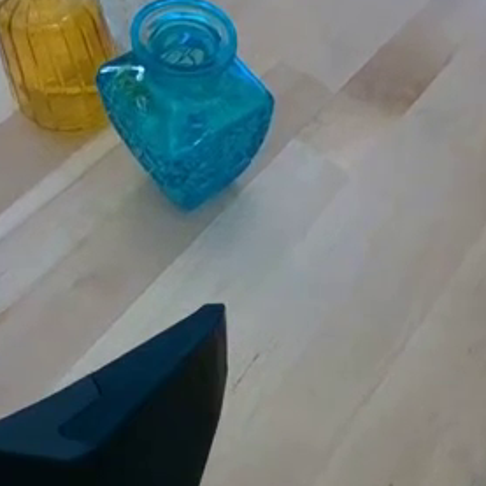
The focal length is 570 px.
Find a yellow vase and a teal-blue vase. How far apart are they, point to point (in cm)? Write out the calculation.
Yellow vase: pixel (42, 0), depth: about 28.3 cm
Teal-blue vase: pixel (186, 99), depth: about 26.8 cm
Offset in the image plane: about 9.3 cm
Depth offset = 28.3 - 26.8 = 1.5 cm
Total distance = sqrt(offset in the image plane^2 + depth offset^2) = sqrt(9.3^2 + 1.5^2) = 9.4 cm
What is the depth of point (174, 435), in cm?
7.8
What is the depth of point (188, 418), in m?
0.084
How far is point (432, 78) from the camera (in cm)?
44.0
